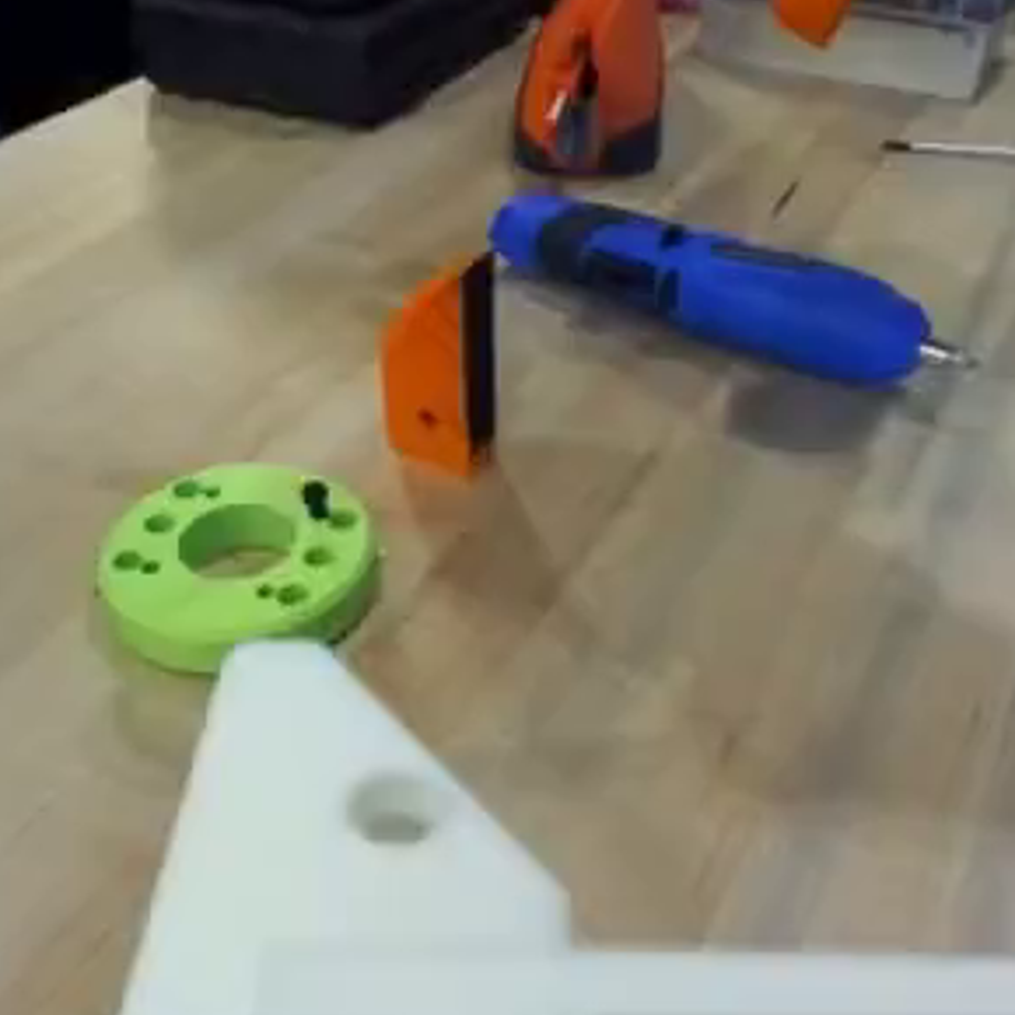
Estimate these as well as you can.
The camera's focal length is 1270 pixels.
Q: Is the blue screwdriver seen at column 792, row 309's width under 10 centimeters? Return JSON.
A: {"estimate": true}
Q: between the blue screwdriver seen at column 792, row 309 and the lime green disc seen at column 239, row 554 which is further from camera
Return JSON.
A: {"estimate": "blue screwdriver"}
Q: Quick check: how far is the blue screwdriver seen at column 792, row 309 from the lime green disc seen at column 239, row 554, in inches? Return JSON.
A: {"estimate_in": 9.4}
